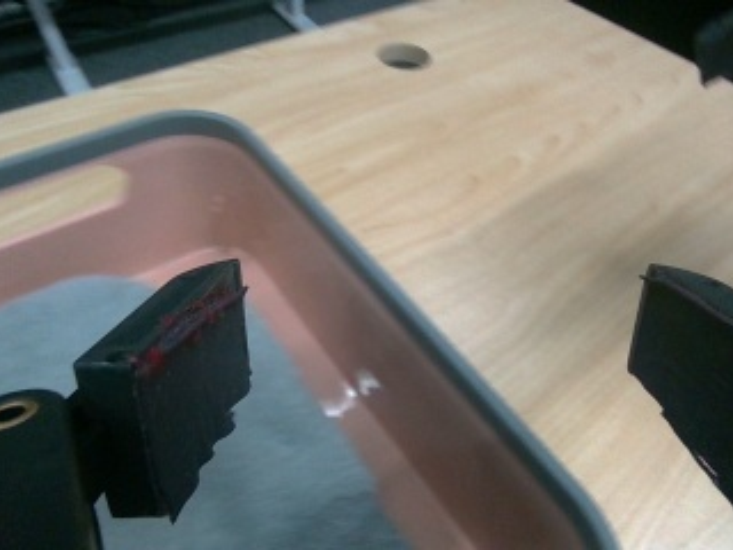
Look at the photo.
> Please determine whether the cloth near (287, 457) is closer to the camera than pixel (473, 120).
yes
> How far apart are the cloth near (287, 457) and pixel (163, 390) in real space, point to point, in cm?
10.9 cm
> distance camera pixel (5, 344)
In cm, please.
19.0 cm
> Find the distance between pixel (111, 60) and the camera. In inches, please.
62.4 in
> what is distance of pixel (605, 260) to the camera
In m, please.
0.311 m
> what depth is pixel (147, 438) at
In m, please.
0.068 m
